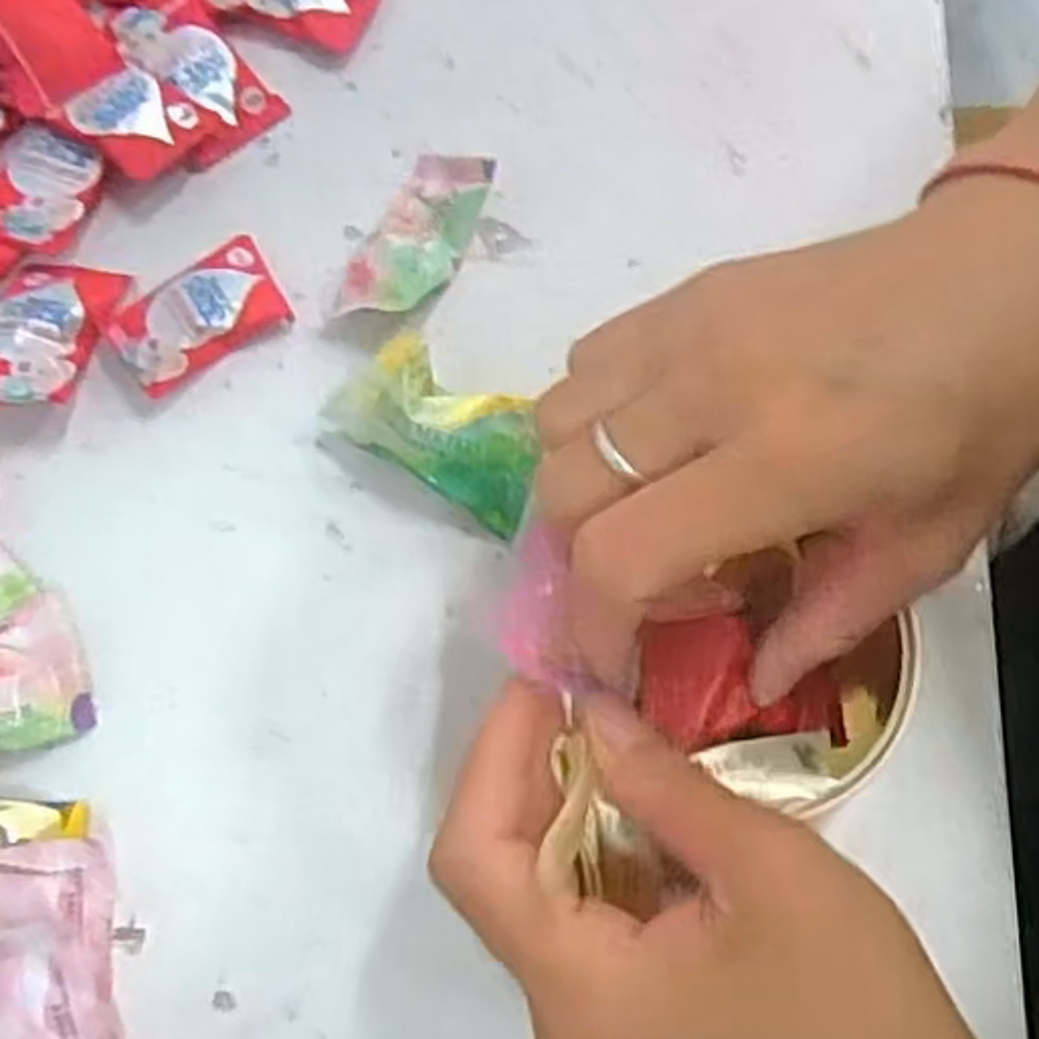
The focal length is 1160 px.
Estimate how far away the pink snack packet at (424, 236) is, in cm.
35.6
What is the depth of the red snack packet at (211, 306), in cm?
35.1
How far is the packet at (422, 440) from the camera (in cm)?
33.0
